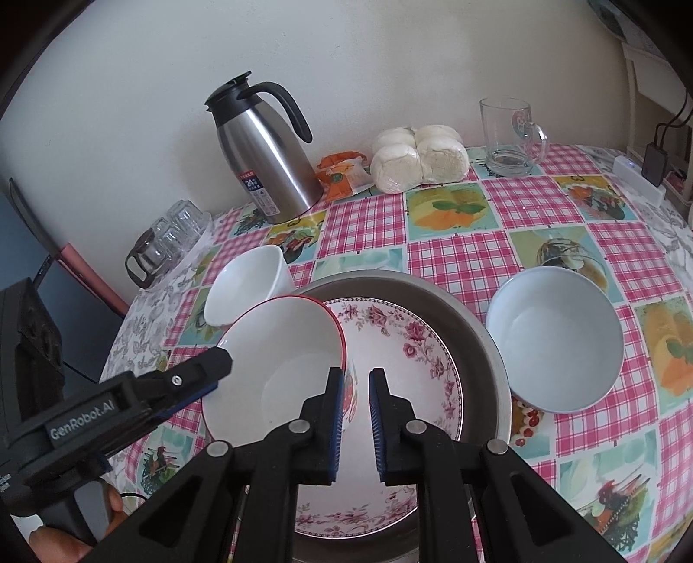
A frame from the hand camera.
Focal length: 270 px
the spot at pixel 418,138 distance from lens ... 34 cm
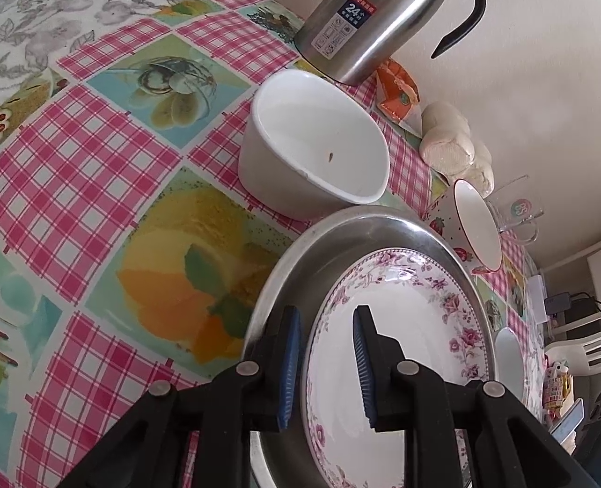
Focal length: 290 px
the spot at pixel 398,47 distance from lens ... 31 cm
